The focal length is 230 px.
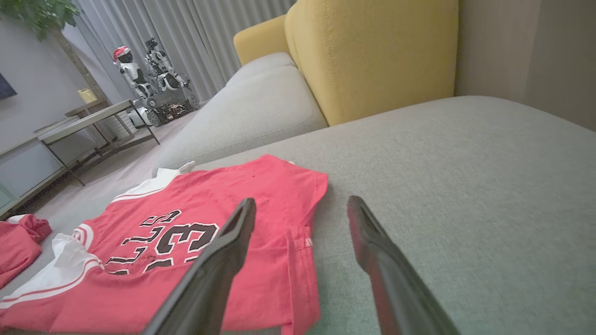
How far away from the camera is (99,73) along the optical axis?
10.237 ft

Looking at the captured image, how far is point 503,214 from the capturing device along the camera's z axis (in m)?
0.190

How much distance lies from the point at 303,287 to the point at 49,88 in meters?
3.711

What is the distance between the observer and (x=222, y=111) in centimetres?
83.5

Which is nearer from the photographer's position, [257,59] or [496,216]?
[496,216]

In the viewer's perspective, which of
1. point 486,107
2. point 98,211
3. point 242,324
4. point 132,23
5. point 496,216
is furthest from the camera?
point 132,23

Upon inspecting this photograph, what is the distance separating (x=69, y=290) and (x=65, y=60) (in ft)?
12.806

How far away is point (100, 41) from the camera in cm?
310.5

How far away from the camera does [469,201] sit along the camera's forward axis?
210 millimetres

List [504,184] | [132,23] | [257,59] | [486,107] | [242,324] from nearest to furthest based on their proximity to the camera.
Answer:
[242,324], [504,184], [486,107], [257,59], [132,23]

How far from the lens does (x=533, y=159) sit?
0.229m

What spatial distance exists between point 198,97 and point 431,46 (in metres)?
3.775

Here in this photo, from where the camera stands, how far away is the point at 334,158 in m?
0.328

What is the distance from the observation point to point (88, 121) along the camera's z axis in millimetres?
1762

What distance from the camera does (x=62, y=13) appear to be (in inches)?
88.75

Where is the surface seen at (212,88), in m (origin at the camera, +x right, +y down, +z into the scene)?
(-1.330, -1.525, 3.541)

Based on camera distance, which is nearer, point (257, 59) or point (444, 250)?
point (444, 250)

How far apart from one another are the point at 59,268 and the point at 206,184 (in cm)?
20.3

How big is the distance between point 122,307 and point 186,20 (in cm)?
396.1

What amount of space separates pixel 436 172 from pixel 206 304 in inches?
10.33

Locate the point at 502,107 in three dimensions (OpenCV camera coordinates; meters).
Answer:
(0.316, -0.122, 0.344)

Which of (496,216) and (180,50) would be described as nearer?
(496,216)

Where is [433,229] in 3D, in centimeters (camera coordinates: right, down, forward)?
(11.7, 3.7, 19.7)
